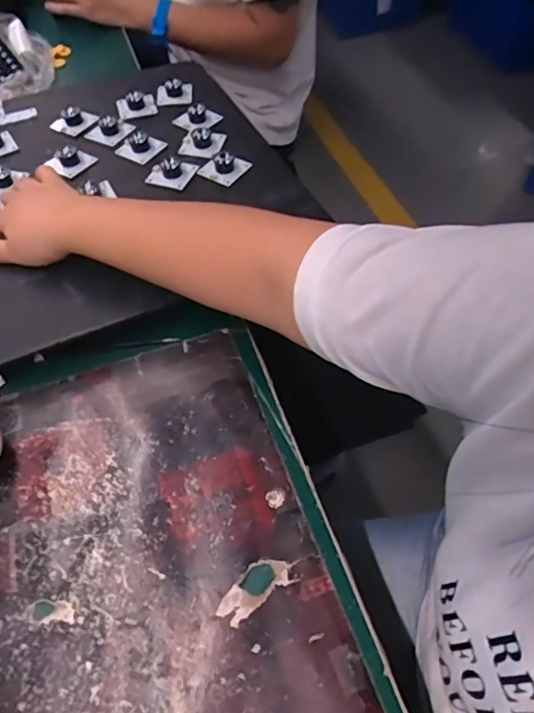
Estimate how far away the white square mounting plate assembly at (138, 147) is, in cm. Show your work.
Edges: (115, 152), (167, 143)
True size ≈ 5.9 cm
Apparent size = √((167 - 115)² + (152 - 143)²) = 53 px
Focal length ≈ 500 px
Depth = focal length · true size / apparent size = 500 · 5.9 / 53 = 55.7 cm
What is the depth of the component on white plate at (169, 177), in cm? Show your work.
Edges: (145, 182), (198, 165)
True size ≈ 5.9 cm
Apparent size = √((198 - 145)² + (182 - 165)²) = 56 px
Depth = focal length · true size / apparent size = 500 · 5.9 / 56 = 52.7 cm
